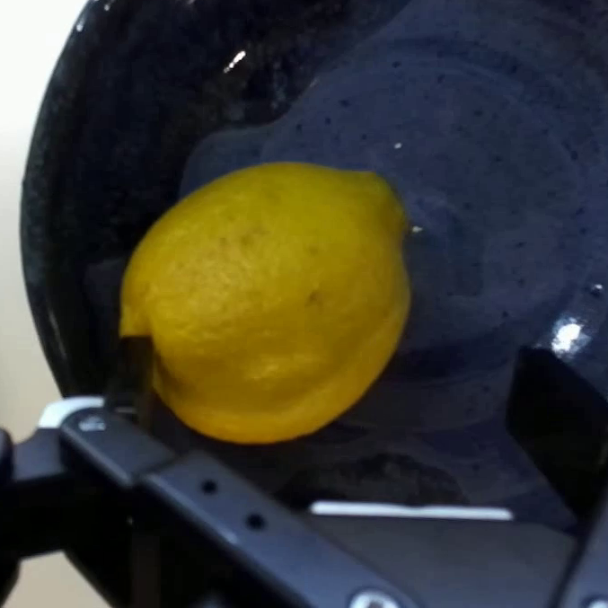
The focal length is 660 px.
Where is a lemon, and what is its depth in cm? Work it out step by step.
Location: (268, 281)
Opposite edges: (265, 164), (265, 442)
Size in pixels = 442 - 164 = 278 px
Physical size ≈ 6.7 cm
Depth = focal length · physical size / size in pixels = 660 · 6.7 / 278 = 15.9 cm
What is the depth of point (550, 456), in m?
0.142
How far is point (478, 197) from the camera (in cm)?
18.4
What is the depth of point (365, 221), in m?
0.153
